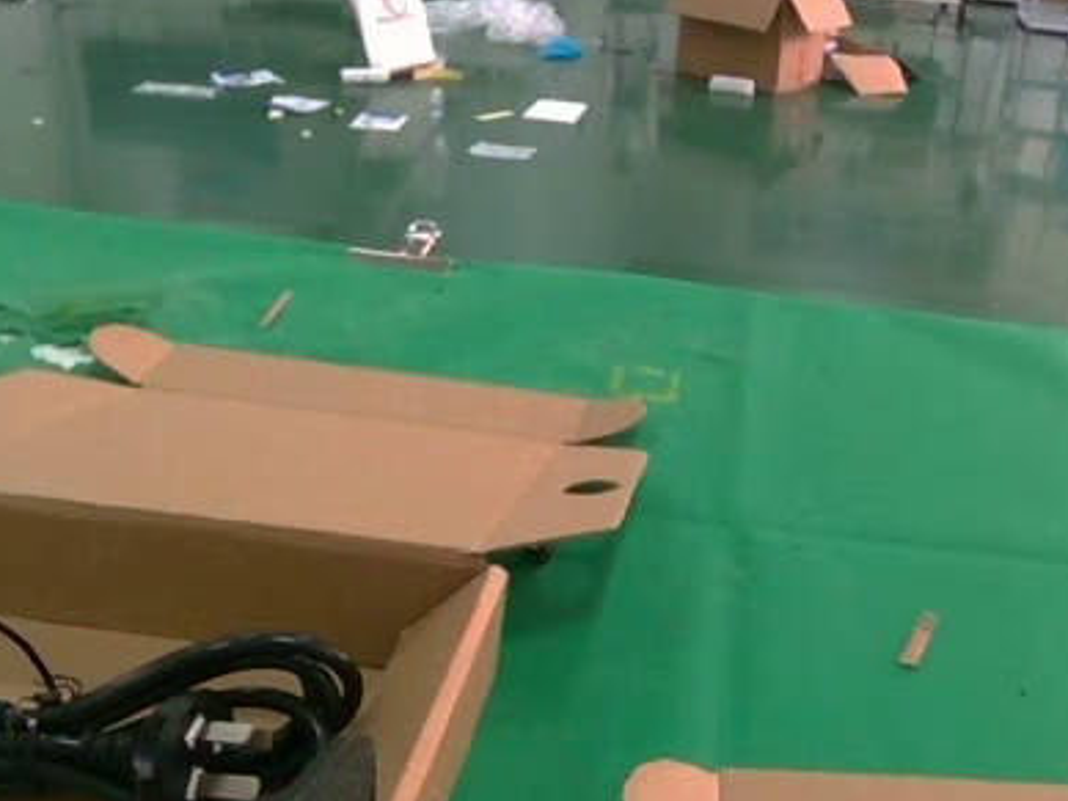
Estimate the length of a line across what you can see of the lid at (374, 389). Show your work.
True size: about 29.2 cm
Edges: (92, 350), (632, 426)
Size in the image = sqrt((632 - 92)^2 + (426 - 350)^2) = 545 px
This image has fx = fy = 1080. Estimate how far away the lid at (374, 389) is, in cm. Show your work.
Distance from the camera = focal length * true size / size in the image = 1080 * 29.2 / 545 = 57.9 cm
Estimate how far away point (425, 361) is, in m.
0.623
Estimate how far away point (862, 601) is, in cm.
46.5
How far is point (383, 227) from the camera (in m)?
2.843
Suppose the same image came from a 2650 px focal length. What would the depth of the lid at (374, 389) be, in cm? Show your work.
Distance from the camera = focal length * true size / size in the image = 2650 * 29.2 / 545 = 142.0 cm
